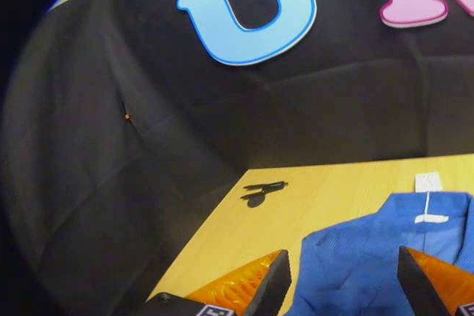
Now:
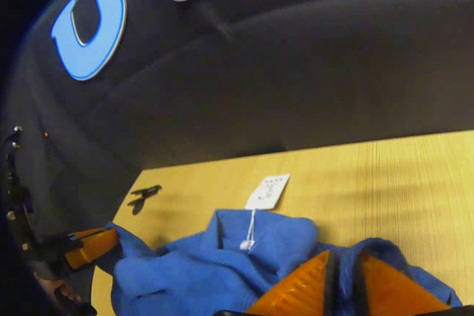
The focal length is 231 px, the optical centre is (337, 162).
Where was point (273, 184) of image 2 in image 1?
[429, 178]
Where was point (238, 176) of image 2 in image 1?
[387, 174]
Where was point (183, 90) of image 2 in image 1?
[358, 97]
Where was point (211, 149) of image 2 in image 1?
[355, 152]
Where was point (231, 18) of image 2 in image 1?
[425, 52]
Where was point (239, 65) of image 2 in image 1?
[421, 87]
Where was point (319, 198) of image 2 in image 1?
[468, 186]
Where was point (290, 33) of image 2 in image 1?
[463, 74]
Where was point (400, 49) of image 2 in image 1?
out of view
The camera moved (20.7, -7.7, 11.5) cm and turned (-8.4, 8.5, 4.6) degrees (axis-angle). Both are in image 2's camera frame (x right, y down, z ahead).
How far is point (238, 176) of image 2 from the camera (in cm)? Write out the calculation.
Same point in image 1: (387, 174)
Lens distortion: too large to triangulate
Estimated depth ≈ 37.6 cm
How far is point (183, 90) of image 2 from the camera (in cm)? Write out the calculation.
Same point in image 1: (358, 97)
Lens distortion: too large to triangulate
Estimated depth ≈ 29.0 cm
